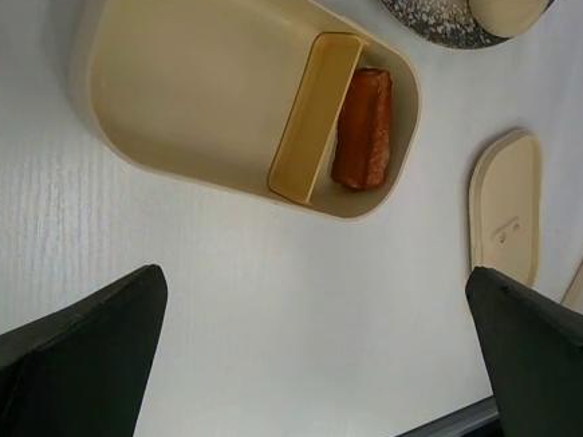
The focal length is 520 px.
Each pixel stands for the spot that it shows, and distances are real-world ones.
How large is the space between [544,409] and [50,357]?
0.090 m

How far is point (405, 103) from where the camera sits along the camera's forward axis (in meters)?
0.311

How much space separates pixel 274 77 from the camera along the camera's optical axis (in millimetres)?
292

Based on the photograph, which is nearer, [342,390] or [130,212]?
[130,212]

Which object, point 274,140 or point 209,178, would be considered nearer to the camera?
point 209,178

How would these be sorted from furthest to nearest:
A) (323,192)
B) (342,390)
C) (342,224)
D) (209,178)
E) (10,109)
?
(342,390) → (342,224) → (323,192) → (209,178) → (10,109)

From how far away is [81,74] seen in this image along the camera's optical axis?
0.212 metres

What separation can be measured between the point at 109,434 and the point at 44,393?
31mm

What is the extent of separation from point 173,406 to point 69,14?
22.7 cm

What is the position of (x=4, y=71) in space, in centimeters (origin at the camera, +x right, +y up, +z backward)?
(-12.0, 6.2, -22.5)

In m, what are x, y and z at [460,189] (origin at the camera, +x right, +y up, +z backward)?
(0.139, 0.024, -0.421)

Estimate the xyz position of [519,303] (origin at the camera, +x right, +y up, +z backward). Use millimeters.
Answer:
(50, -19, -111)

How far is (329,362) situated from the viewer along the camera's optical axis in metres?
0.393

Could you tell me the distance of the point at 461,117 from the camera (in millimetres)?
396

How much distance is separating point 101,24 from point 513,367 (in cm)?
18.4

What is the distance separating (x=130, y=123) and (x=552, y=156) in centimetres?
40.4

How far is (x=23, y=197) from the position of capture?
24.4 cm

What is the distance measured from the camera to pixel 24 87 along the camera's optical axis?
9.10 inches

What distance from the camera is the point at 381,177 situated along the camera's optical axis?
1.037 ft

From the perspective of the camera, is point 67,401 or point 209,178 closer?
point 67,401

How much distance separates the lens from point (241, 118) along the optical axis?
288 mm

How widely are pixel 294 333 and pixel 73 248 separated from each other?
0.162m

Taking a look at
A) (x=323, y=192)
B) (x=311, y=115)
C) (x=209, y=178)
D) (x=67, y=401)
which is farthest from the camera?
(x=323, y=192)
